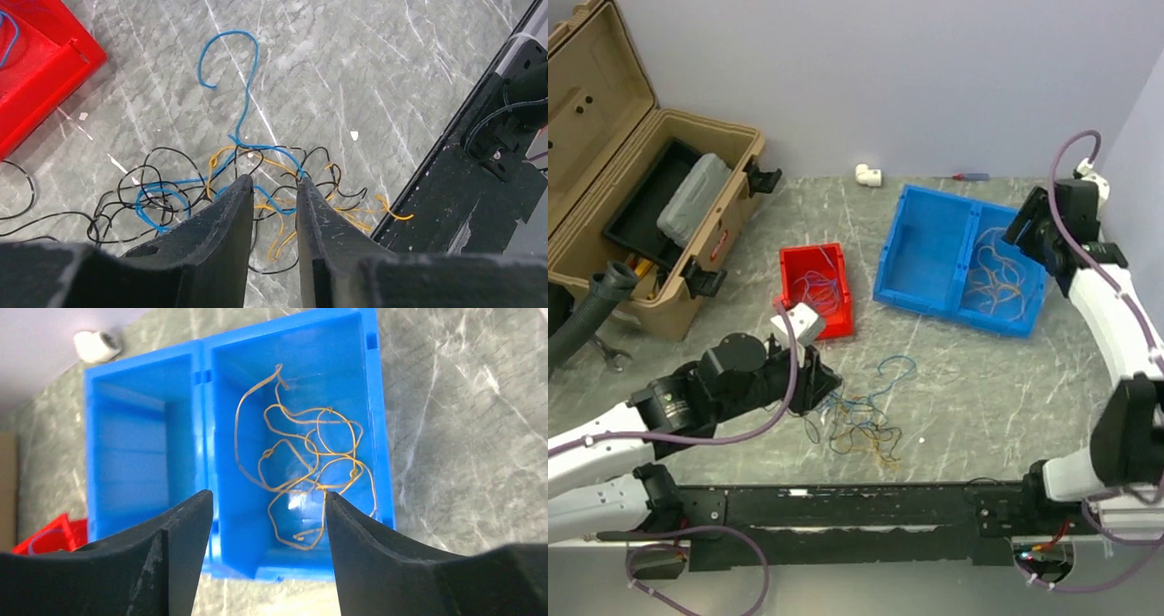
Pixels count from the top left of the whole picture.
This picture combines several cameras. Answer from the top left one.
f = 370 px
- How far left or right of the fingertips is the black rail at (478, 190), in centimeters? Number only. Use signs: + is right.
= 20.3
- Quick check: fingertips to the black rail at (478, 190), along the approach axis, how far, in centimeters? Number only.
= 12.7
